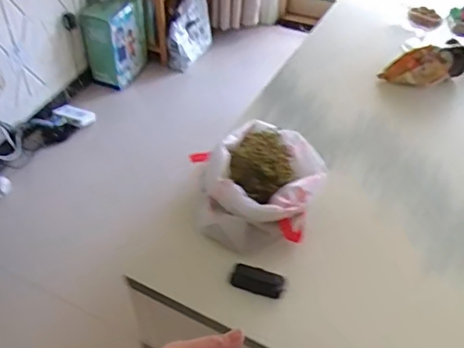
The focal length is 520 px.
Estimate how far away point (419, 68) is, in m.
1.373
